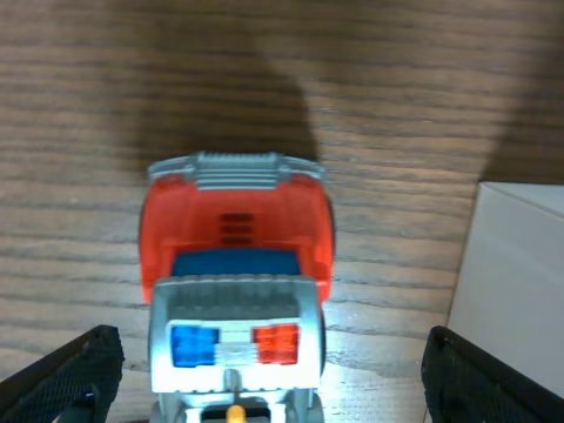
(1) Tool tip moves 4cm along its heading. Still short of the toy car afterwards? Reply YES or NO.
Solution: NO
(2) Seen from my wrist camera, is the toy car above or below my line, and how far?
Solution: Up by 2.5cm
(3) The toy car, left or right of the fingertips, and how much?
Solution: Left by 0.7cm
